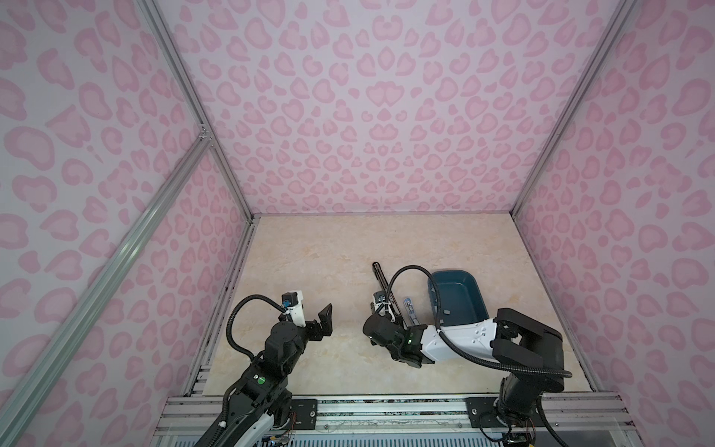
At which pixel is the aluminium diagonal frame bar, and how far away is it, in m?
(184, 167), 0.815 m
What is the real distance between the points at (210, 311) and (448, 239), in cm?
94.0
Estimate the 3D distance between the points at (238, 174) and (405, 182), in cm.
67.4
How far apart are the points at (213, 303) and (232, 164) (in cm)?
52.9
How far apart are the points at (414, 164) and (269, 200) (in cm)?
63.9
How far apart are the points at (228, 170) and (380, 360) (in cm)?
88.0
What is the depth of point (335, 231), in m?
1.196
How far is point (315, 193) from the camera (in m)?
1.179
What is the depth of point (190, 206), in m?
0.891
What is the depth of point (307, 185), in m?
1.150
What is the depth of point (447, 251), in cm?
110.7
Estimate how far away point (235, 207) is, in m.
1.190
